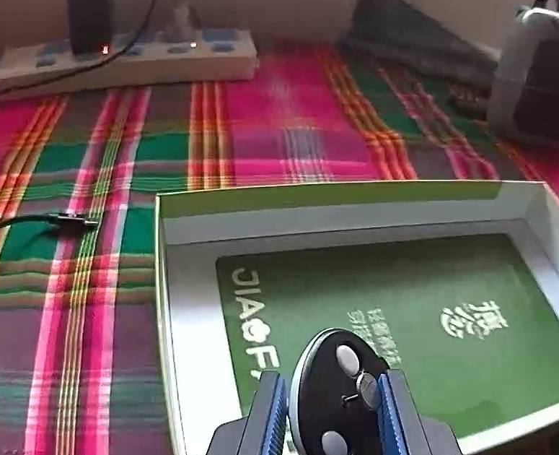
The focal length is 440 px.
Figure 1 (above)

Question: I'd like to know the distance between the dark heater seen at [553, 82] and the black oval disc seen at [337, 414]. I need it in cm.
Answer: approx 36.1 cm

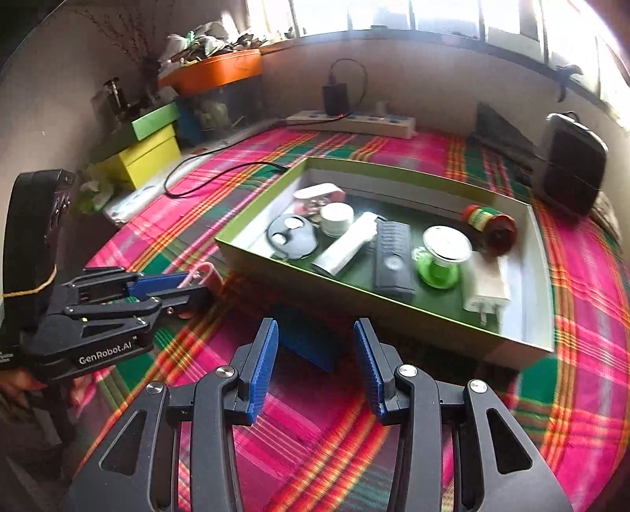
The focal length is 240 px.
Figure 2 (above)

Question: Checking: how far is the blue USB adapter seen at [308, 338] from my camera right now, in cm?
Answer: About 13.8 cm.

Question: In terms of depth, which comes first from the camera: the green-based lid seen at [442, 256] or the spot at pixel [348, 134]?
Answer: Going with the green-based lid seen at [442, 256].

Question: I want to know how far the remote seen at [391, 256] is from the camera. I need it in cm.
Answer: About 15.3 cm.

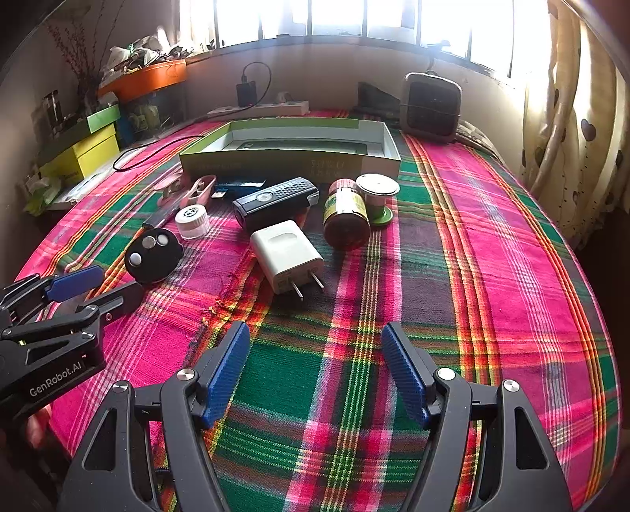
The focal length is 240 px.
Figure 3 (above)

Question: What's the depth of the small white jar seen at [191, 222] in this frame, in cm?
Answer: 16.5 cm.

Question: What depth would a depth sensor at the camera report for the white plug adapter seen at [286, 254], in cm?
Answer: It's roughly 13.7 cm from the lens.

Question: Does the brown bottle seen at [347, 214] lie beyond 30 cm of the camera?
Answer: No

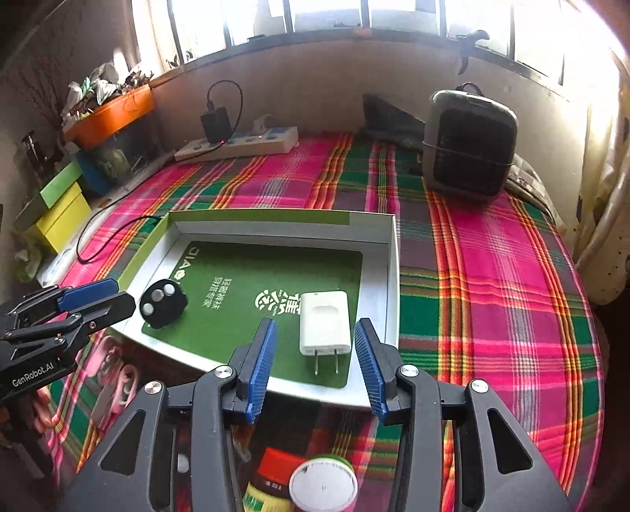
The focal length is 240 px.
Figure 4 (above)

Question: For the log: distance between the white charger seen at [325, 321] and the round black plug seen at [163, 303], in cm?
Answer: Looks like 13.7 cm.

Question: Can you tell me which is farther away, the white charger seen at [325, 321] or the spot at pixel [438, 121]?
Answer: That's the spot at pixel [438, 121].

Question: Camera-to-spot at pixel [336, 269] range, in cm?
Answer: About 20.2 cm.

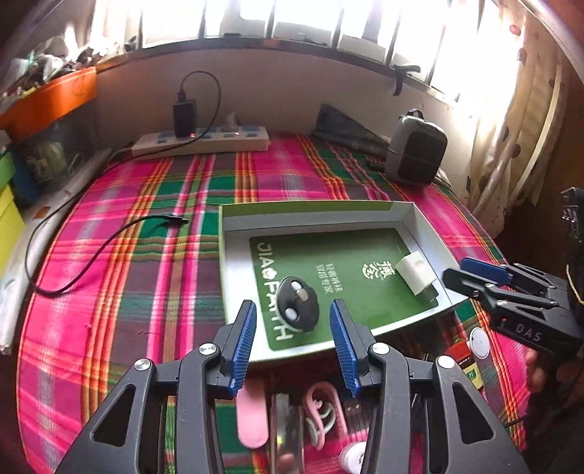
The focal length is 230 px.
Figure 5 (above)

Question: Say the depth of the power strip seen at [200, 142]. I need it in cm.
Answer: I'd estimate 33.1 cm.

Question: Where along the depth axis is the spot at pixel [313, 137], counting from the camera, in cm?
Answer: Its depth is about 46.2 cm.

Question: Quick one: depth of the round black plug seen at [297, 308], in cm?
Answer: About 15.9 cm from the camera.

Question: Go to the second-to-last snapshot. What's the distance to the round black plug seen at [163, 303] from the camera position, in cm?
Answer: It's roughly 17.5 cm from the lens.

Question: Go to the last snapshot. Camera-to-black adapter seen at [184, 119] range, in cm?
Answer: The camera is 31.1 cm from the black adapter seen at [184, 119].

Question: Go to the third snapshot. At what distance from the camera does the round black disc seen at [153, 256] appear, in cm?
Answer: Looks like 14.0 cm.

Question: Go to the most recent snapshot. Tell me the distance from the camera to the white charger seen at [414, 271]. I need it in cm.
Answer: Somewhere near 20.3 cm.

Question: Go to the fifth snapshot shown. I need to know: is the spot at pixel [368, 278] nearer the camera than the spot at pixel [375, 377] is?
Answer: No

